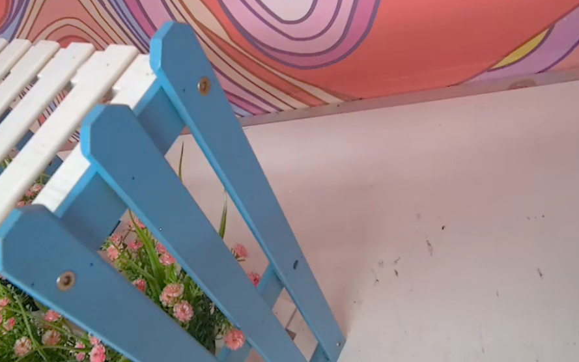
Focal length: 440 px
Find which of the surface at column 567, row 239 and the surface at column 200, row 15 lies farther from the camera. -> the surface at column 200, row 15
Find the depth of the surface at column 307, row 17. -> 0.486m
Determine whether the surface at column 85, row 75 is located at a distance greater than 0.4m from the camera. True or false? -> false
Give me the range from the camera to the surface at column 245, row 346. -> 0.244m
I want to know how far the surface at column 180, row 254 is from the camera. -> 0.174m
